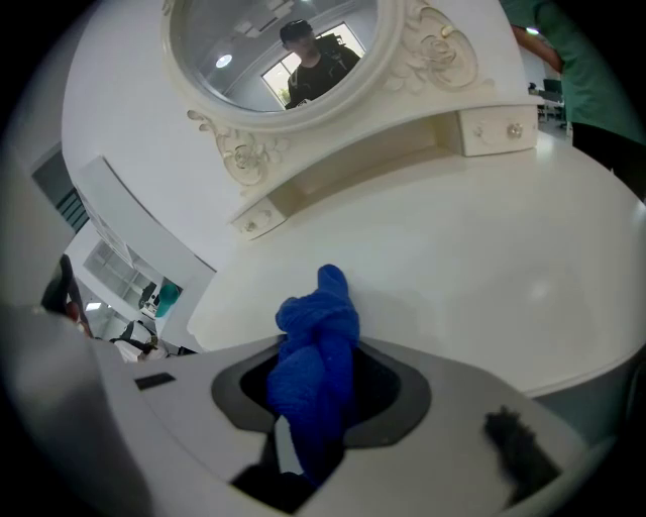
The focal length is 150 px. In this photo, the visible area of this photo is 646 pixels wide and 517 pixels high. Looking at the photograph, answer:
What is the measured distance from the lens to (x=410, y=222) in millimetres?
151

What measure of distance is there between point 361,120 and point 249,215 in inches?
13.01

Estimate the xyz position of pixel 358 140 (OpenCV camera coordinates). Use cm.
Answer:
(5.1, -18.3, 19.7)

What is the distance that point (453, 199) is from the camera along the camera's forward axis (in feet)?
0.446

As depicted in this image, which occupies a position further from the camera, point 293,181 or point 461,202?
point 293,181

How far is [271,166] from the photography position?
35.5 cm

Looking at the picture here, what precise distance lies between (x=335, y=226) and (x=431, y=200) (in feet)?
0.437

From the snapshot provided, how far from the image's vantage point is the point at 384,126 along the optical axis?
171 mm

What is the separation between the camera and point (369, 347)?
8.1 cm

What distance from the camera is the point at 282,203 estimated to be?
34.7 centimetres

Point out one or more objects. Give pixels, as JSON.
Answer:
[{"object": "bunched blue cloth", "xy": [315, 348]}]

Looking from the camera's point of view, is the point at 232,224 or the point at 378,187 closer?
the point at 378,187

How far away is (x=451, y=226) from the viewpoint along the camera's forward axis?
120 mm

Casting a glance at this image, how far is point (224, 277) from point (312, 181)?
349mm

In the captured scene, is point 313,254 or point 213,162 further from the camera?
point 213,162

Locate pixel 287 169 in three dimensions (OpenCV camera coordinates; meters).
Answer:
(-0.101, -0.236, 0.357)

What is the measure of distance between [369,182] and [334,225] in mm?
121

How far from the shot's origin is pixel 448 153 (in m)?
0.192
